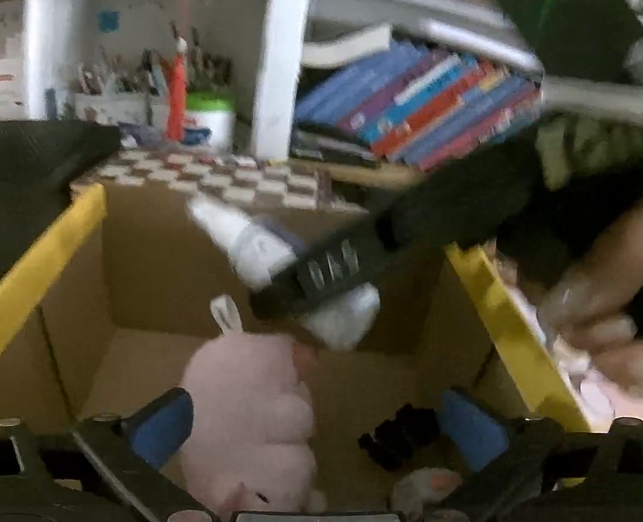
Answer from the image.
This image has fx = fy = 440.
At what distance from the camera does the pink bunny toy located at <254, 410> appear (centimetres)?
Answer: 18.3 cm
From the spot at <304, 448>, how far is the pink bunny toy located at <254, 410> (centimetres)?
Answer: 2.9 cm
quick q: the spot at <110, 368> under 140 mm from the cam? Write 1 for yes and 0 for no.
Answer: 0
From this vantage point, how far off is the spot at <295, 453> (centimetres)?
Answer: 18.0 cm
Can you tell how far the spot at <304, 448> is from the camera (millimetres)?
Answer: 186 mm
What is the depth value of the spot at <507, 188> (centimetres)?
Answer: 9.4 cm
